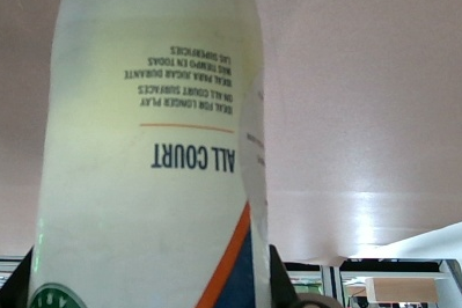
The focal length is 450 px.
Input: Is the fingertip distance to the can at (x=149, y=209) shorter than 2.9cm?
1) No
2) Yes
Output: 1
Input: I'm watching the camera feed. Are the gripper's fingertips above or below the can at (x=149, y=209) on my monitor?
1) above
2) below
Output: 2
